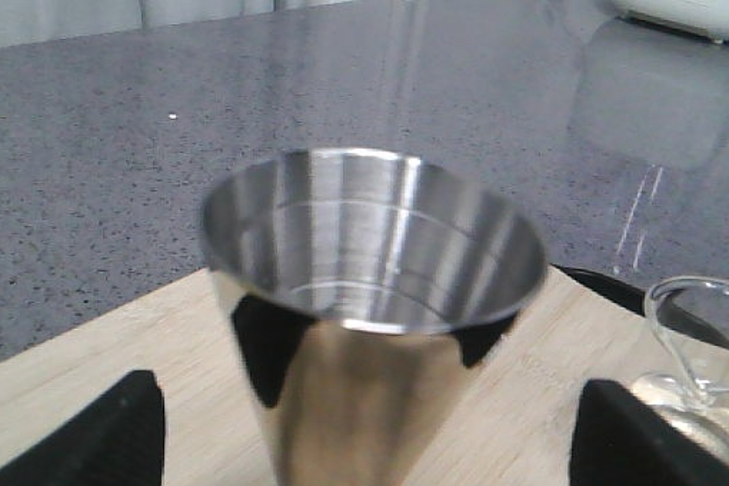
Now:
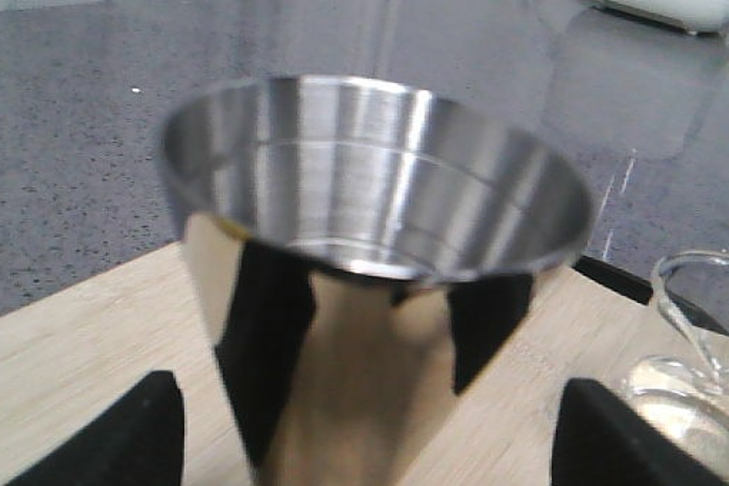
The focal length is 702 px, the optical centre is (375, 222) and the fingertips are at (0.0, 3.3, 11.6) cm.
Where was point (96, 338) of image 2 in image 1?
[141, 355]
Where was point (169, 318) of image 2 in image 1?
[205, 336]
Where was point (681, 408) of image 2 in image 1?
[680, 421]
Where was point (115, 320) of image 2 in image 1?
[158, 339]
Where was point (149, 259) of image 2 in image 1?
[187, 281]
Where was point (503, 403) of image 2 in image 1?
[514, 416]
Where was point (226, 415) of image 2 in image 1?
[255, 428]
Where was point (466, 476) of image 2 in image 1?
[477, 483]
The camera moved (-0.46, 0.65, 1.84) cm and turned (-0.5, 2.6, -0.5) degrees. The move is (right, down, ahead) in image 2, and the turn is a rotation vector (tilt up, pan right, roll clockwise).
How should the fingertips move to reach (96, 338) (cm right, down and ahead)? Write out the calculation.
Same point in image 1: (141, 355)
Lens distortion: small
Corrected for the turn = (141, 355) rotated by (0.5, -2.6, 0.5) degrees = (104, 349)
Parallax in y = 349 − 338 = 11 px
Pixels from centre = 349 − 222 = 127 px
Depth = (focal length × move down − pixels from centre × move ahead) / parallax = (702 × 0.65 − 127 × 1.84) / 11 = (456.3 − 233.68) / 11 = 222.62 / 11 = 20.2 cm
Right of the camera = (x − centre x) × depth / focal length = (96 − 375) × 20.2 / 702 = -8.0 cm
Down from the camera = (y − centre y) × depth / focal length = (338 − 222) × 20.2 / 702 = 3.3 cm
From the fingertips = (right, down, depth) − fingertips = (-8.0, 3.3, 20.2) − (0.0, 3.3, 11.6) = (-8.0, 0.0, 8.6) cm
Between the fingers? no
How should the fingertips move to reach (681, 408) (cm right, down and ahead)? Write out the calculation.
Same point in image 1: (680, 421)
Lens distortion: small
Corrected for the turn = (680, 421) rotated by (0.5, -2.6, 0.5) degrees = (640, 413)
Parallax in x = 640 − 681 = -41 px
Pixels from centre = 640 − 375 = 265 px
Depth = (focal length × move right − pixels from centre × move ahead) / parallax = (702 × (-0.46) − 265 × 1.84) / (-41) = (-322.92 − 487.6) / (-41) = -810.52 / (-41) = 19.8 cm
Right of the camera = (x − centre x) × depth / focal length = (681 − 375) × 19.8 / 702 = 8.6 cm
Down from the camera = (y − centre y) × depth / focal length = (408 − 222) × 19.8 / 702 = 5.2 cm
From the fingertips = (right, down, depth) − fingertips = (8.6, 5.2, 19.8) − (0.0, 3.3, 11.6) = (8.6, 1.9, 8.2) cm
Between the fingers? no
